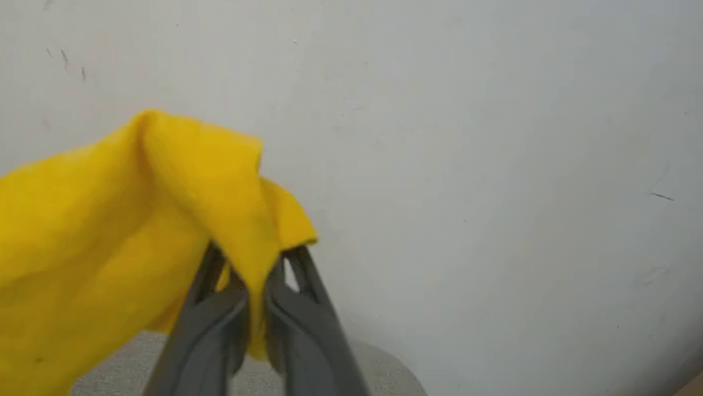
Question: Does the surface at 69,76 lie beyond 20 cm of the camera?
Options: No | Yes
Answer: Yes

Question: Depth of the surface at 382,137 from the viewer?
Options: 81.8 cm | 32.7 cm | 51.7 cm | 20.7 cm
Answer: 51.7 cm

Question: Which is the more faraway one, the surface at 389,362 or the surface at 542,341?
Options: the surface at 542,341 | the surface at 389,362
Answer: the surface at 542,341

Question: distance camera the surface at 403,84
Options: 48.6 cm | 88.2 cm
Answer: 48.6 cm

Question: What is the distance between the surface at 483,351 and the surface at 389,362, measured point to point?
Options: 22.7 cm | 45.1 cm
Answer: 22.7 cm

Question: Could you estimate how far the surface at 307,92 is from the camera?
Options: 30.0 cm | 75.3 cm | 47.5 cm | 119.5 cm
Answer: 47.5 cm

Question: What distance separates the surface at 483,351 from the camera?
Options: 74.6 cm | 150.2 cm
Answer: 74.6 cm

